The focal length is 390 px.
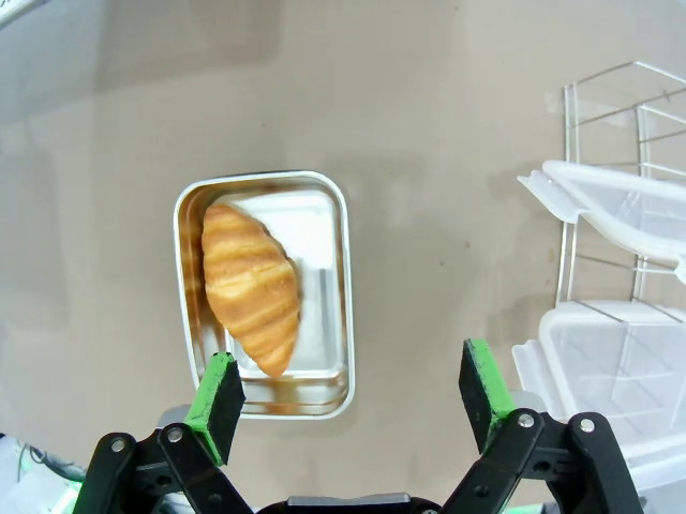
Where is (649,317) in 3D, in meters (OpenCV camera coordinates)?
(0.270, 0.046, 0.267)

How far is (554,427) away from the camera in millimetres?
89

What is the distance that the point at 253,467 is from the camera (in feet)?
1.181

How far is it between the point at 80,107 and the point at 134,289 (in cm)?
19.8

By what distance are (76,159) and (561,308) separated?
48.3 centimetres

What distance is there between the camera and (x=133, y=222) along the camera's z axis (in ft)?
1.066

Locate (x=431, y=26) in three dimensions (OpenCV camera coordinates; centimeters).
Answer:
(7.4, -20.3, 28.1)

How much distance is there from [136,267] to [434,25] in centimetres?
34.4

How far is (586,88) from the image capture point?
0.913 ft

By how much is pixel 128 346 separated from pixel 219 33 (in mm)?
312

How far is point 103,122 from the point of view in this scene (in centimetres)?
31.1

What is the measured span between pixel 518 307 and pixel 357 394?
0.162 meters

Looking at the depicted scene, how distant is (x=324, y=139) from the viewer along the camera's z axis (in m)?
0.304

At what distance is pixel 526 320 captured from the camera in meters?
0.317

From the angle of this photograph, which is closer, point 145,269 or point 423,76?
point 423,76

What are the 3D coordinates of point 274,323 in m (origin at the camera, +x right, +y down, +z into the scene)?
(-0.052, 0.045, 0.293)

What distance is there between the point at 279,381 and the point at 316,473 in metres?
0.112

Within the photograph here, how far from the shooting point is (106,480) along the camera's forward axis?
7.1 cm

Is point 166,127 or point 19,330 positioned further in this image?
point 19,330

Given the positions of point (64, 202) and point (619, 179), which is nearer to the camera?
point (619, 179)

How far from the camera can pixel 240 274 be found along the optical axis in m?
0.278
